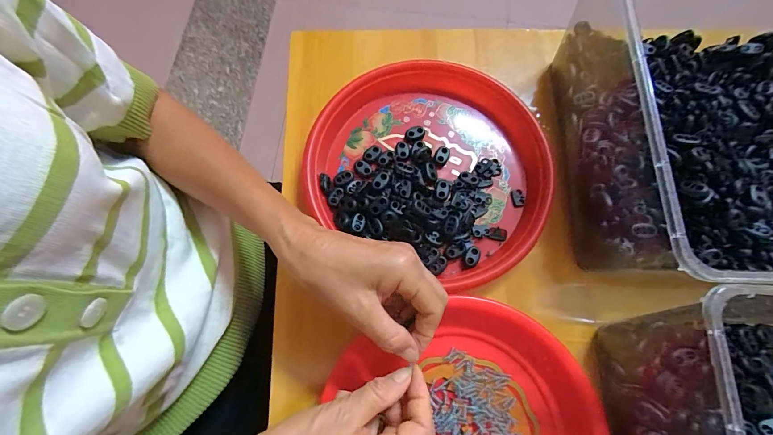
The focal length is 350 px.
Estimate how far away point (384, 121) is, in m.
0.345
